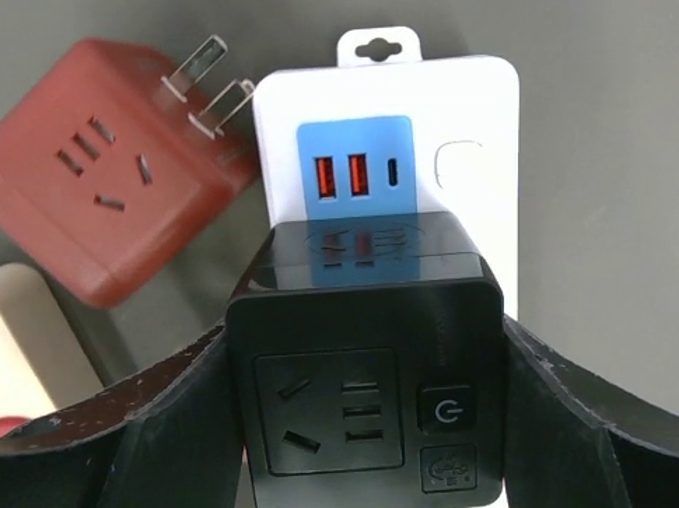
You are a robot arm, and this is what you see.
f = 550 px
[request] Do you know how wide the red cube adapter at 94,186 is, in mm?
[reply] Somewhere near 56 millimeters.
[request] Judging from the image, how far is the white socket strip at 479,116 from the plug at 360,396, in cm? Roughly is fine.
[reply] approx 9 centimeters
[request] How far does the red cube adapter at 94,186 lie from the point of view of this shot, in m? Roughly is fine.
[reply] Approximately 0.15 meters.
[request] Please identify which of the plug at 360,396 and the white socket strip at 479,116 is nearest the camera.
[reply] The plug, it seems.
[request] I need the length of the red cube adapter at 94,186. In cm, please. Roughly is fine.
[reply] Around 9 centimeters, longest side.
